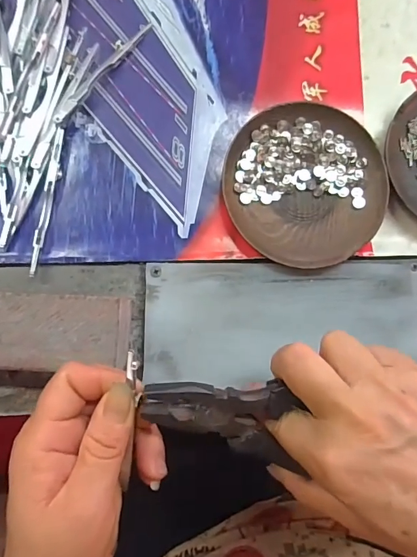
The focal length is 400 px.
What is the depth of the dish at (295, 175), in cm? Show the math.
Opposite edges: (221, 186), (389, 186)
True span ~ 12.1 cm
Span in pixels = 389 - 221 = 168 px
Distance from the camera = focal length * true span / span in pixels = 400 * 12.1 / 168 = 28.8 cm
